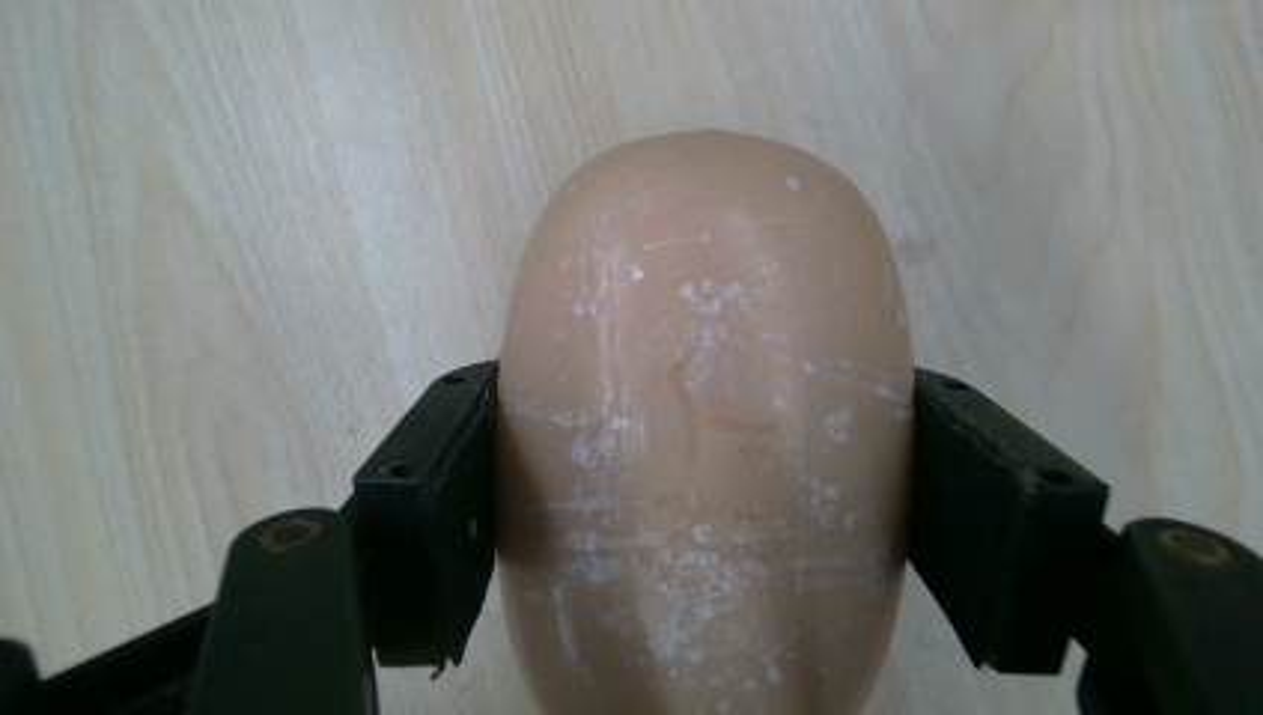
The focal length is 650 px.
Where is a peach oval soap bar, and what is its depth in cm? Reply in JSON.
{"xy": [704, 433], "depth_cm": 7.2}
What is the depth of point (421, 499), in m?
0.07
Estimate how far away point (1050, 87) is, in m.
0.13
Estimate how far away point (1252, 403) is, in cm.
13.2
